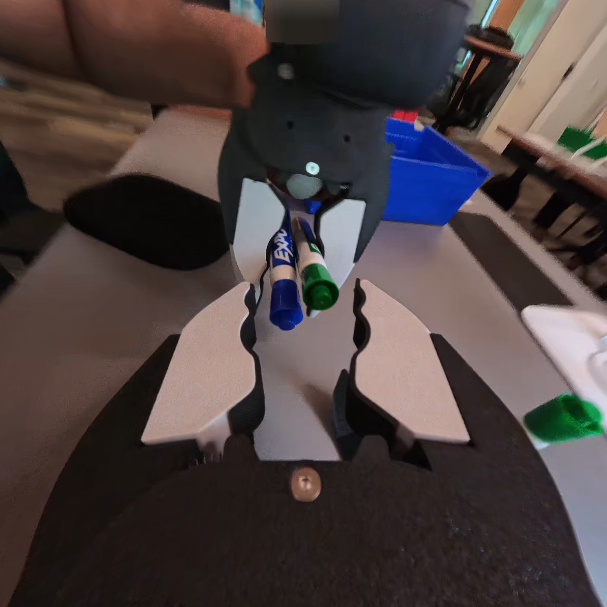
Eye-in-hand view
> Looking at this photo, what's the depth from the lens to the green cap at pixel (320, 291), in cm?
12.8 cm.
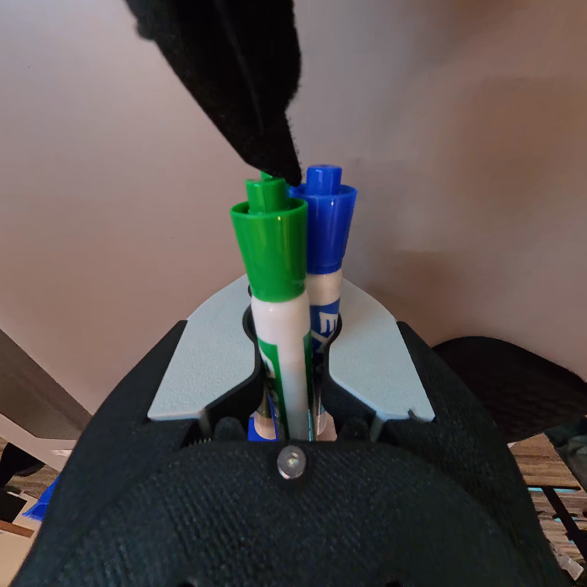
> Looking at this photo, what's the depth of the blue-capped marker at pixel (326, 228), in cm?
6.6 cm.
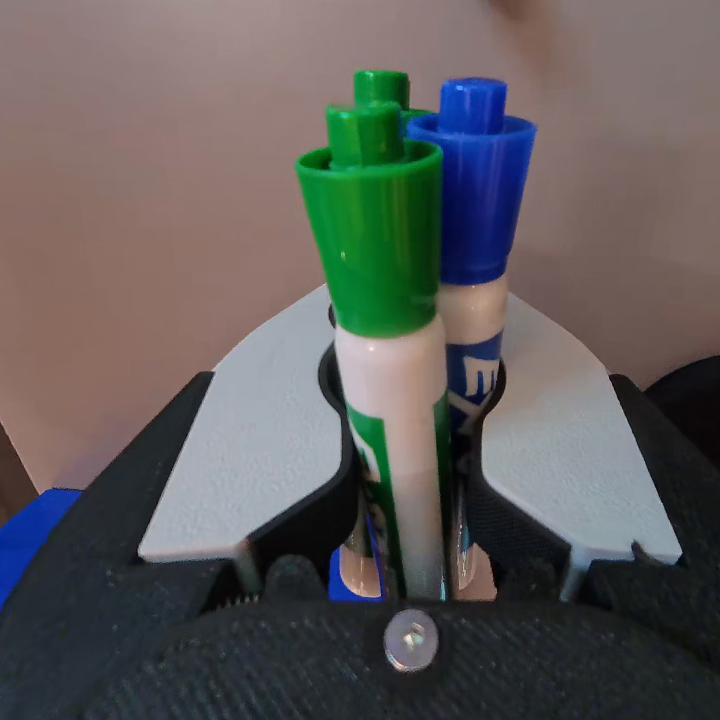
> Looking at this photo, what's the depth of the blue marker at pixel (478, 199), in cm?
6.2 cm.
